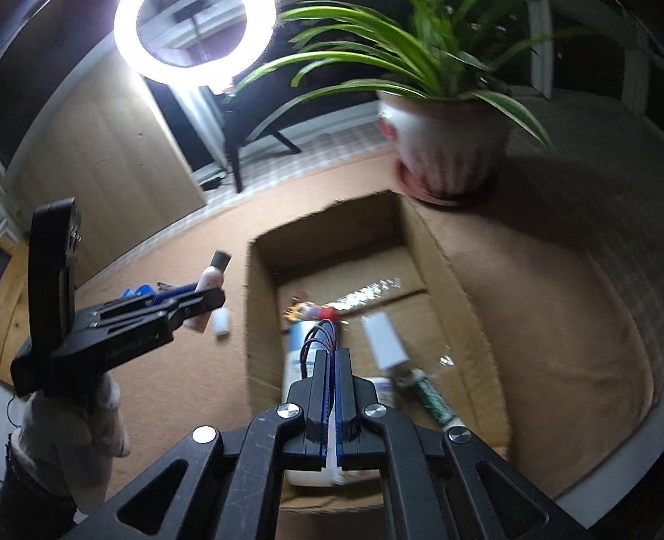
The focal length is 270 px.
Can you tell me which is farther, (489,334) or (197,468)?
(489,334)

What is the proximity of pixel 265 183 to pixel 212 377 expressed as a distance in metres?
0.350

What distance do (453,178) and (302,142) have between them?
0.368 m

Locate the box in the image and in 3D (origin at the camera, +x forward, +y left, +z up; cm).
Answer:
(436, 255), at (21.6, -8.7, 1.3)

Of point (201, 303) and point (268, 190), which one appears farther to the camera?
point (268, 190)

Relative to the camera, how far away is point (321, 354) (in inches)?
4.48

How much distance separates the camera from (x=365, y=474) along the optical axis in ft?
0.465

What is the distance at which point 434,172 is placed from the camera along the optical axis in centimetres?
27.5

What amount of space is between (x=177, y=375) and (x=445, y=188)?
404mm

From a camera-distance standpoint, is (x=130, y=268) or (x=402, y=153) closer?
(x=402, y=153)

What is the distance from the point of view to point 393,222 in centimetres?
29.1

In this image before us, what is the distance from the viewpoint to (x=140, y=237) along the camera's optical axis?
511mm

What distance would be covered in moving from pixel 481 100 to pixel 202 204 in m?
0.509

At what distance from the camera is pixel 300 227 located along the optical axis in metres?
0.282

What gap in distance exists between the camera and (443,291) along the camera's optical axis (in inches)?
8.46

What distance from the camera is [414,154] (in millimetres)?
268

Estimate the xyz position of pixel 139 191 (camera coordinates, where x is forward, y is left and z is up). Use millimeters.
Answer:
(444, 401, 171)

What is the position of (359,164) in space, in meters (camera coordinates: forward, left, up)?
(0.419, -0.045, 0.172)
